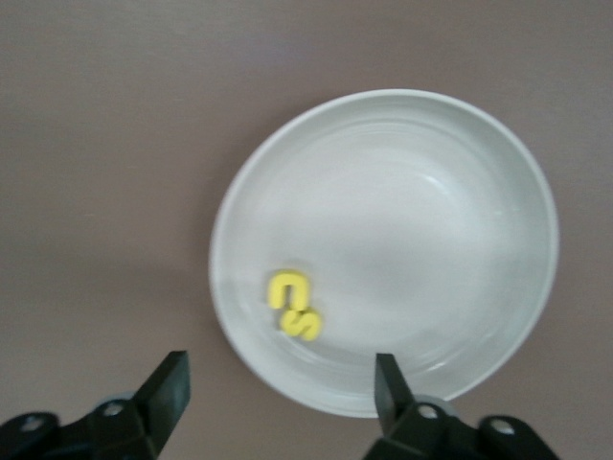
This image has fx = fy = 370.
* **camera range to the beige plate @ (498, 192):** 218mm.
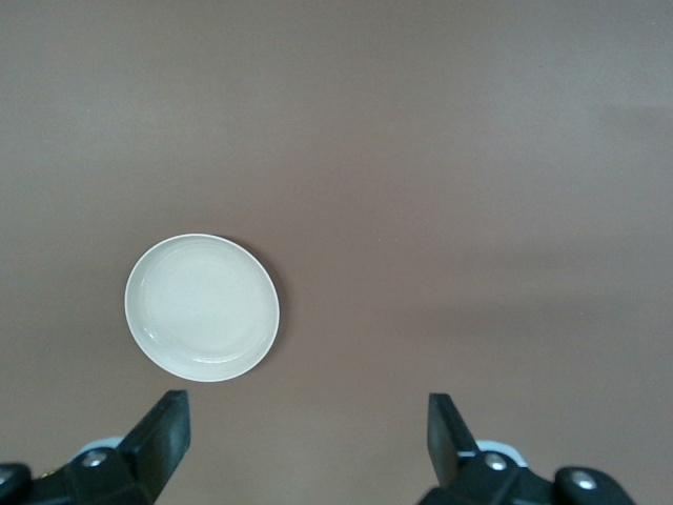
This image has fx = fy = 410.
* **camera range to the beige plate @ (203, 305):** 536mm.
